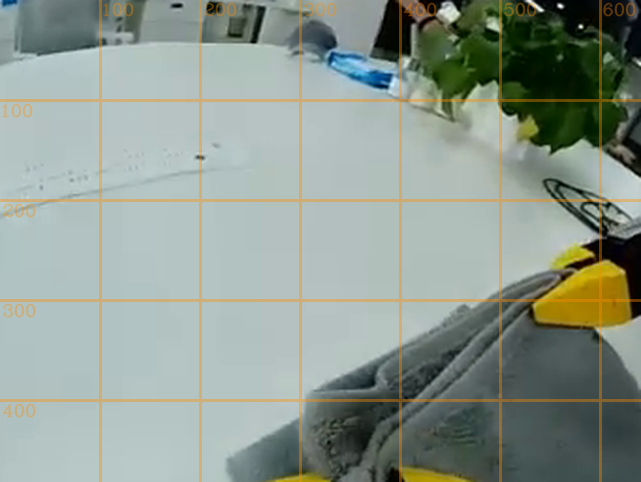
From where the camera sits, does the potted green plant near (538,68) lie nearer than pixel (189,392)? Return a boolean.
False
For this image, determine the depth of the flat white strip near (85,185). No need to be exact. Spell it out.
Twenty-nine centimetres.
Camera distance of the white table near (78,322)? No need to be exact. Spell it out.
Nineteen centimetres.
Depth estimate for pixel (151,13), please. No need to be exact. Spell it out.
One hundred ninety-nine centimetres.
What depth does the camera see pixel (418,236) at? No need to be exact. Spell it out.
Thirty-four centimetres.
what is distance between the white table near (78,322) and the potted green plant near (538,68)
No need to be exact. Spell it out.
Sixty-four centimetres.
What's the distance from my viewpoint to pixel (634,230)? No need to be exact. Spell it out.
Eighteen centimetres.
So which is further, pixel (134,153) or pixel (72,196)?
Pixel (134,153).
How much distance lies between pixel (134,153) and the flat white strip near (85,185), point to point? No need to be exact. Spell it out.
Seven centimetres.
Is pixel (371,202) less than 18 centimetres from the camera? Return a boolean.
False
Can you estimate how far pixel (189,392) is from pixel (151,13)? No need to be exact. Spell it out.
Two hundred fifty-three centimetres.
